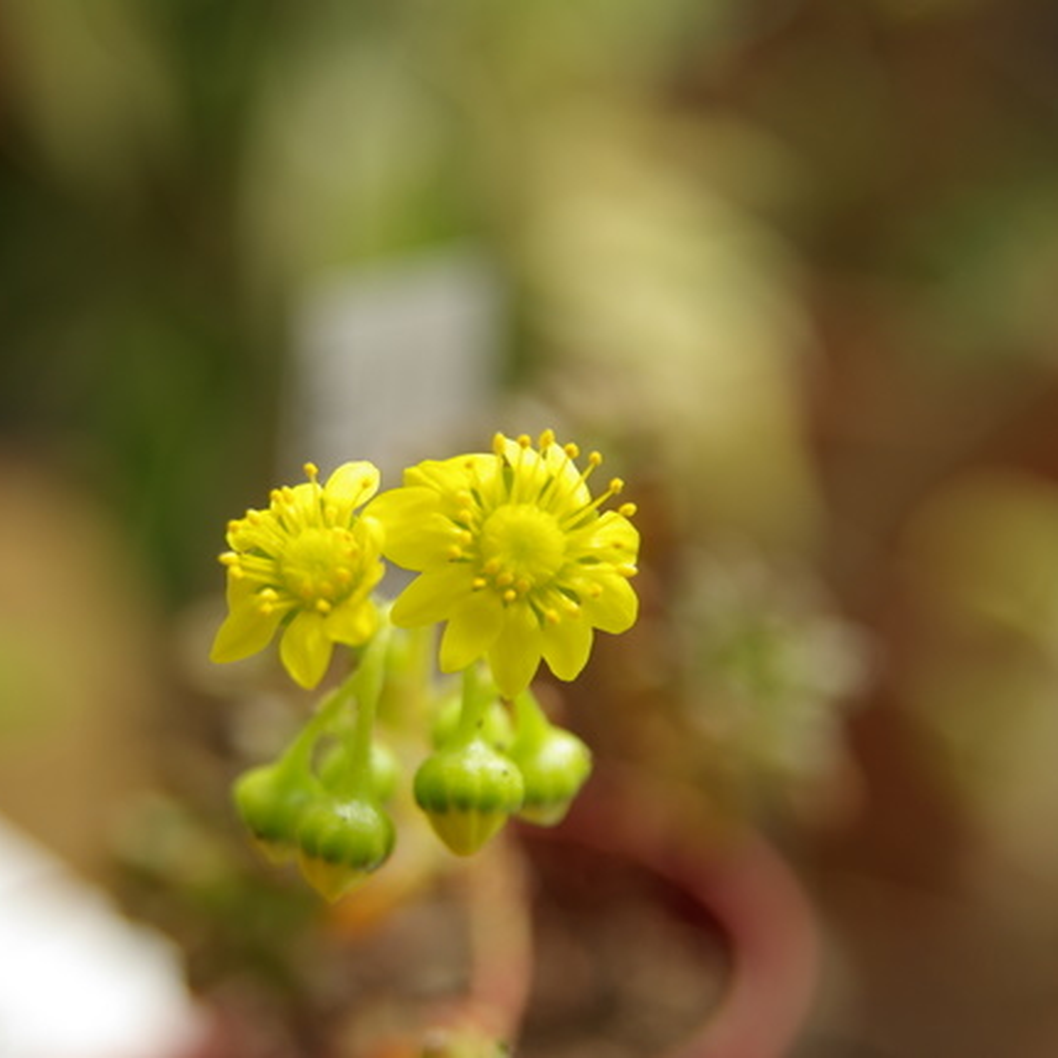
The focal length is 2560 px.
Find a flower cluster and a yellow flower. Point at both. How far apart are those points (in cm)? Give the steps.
Flower cluster: pixel (494, 632), depth ≈ 13.3 cm
Yellow flower: pixel (511, 558), depth ≈ 13.5 cm
Gap in the image plane ≈ 0.4 cm
Depth gap = 13.5 - 13.3 = 0.2 cm
Total distance = √(gap in the image plane² + depth gap²) = √(0.4² + 0.2²) = 0.4 cm
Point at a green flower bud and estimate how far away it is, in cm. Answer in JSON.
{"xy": [467, 792], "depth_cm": 13.5}
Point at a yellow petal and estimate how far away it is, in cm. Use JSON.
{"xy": [516, 652], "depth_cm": 13.2}
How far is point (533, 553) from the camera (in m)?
0.136
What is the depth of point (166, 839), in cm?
19.3
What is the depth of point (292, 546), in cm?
13.4
